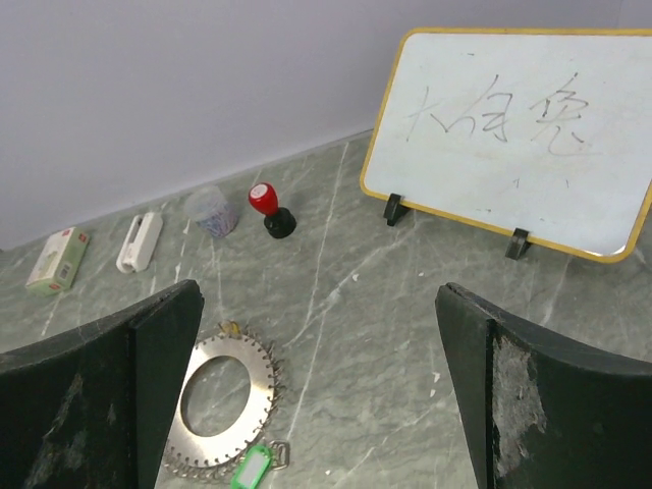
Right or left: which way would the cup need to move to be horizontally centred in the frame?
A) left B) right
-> B
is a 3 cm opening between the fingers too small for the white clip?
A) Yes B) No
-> A
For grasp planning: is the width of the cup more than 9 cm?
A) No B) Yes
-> A
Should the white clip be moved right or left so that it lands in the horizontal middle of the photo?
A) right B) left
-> A
